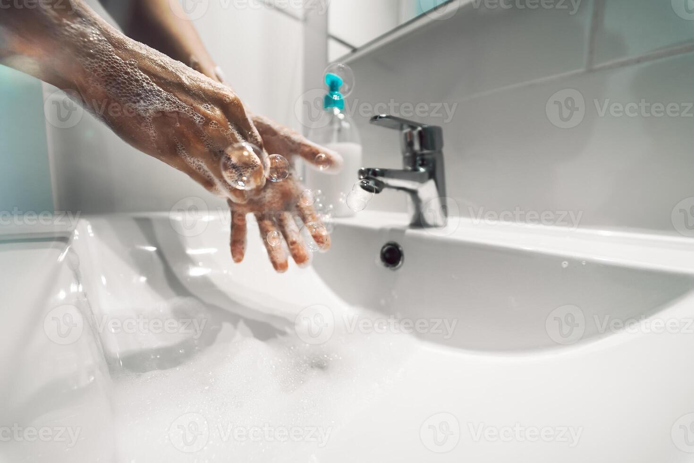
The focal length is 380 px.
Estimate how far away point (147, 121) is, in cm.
25.3
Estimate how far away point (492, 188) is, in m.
0.403
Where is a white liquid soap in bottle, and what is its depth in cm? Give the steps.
Location: (338, 142)
Edges: (336, 216), (338, 64)
Size in pixels = √((338 - 336)² + (216 - 64)²) = 152 px
Physical size ≈ 19.0 cm
Depth = focal length × physical size / size in pixels = 380 × 19.0 / 152 = 47.5 cm
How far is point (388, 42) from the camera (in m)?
0.492
